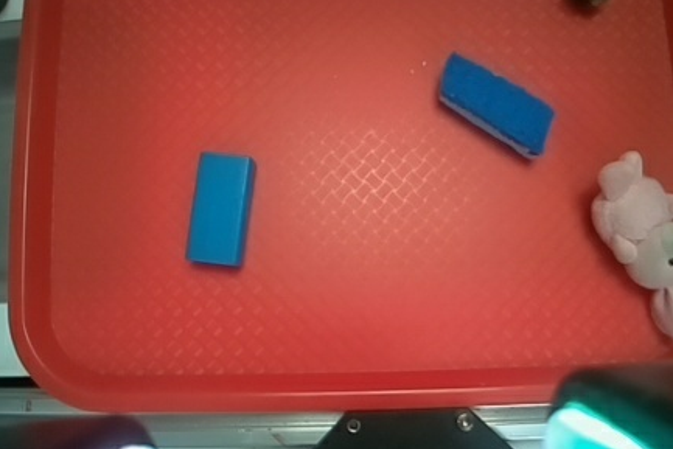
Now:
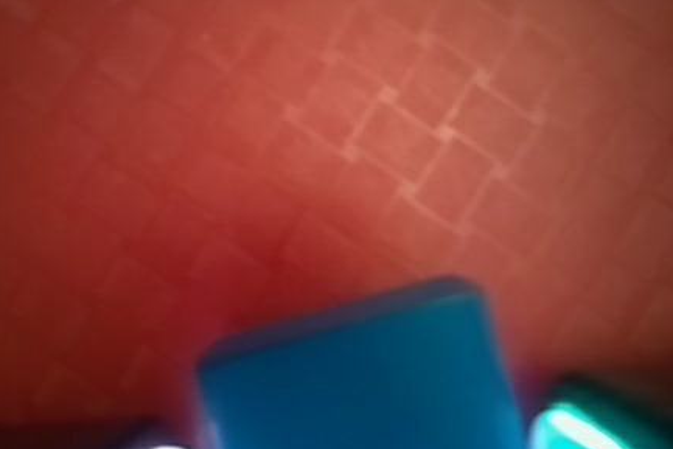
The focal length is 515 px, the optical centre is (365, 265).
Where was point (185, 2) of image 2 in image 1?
[209, 99]
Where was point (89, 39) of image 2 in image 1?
[187, 103]
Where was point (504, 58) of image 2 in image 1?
[276, 122]
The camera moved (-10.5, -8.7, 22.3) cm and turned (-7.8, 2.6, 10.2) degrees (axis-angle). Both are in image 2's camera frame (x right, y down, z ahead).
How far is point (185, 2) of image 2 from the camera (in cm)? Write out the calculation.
Same point in image 1: (209, 99)
Lens distortion: too large to triangulate
Depth by eye ~ 6.7 cm
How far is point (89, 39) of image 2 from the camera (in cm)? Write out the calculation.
Same point in image 1: (187, 103)
Lens distortion: too large to triangulate
Depth by eye ~ 6.6 cm
